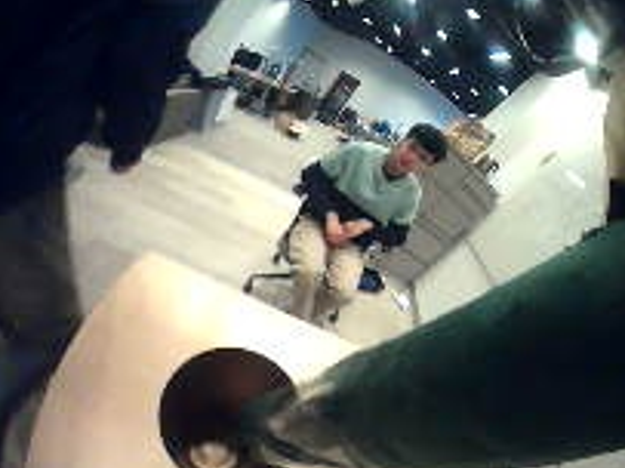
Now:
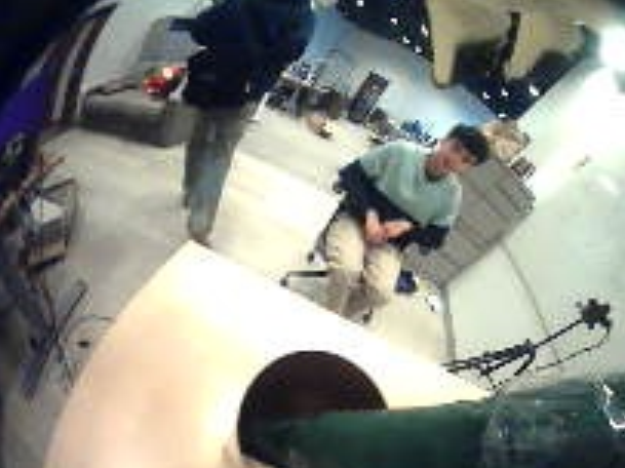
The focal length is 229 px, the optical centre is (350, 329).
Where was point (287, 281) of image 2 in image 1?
[252, 284]
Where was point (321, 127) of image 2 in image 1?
[290, 128]
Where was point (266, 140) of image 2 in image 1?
[233, 141]
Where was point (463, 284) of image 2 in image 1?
[429, 282]
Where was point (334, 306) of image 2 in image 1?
[299, 307]
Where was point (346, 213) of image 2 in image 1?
[308, 215]
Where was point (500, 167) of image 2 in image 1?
[463, 165]
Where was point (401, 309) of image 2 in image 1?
[367, 308]
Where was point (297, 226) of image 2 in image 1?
[263, 229]
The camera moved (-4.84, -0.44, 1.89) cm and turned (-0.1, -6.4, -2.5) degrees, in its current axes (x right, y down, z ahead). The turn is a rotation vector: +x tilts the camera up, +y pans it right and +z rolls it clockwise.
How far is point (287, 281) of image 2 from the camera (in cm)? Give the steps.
Same point in image 1: (252, 284)
Lens distortion: small
Without the rotation = (252, 284) rotated by (0.1, 6.4, 2.5) degrees = (283, 282)
Parallax in x = 283 − 287 = -4 px, too small to triangulate
Estimated depth ≈ 148.7 cm
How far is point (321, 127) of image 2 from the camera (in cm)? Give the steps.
Same point in image 1: (290, 128)
Lens distortion: too large to triangulate
Estimated depth ≈ 349.2 cm
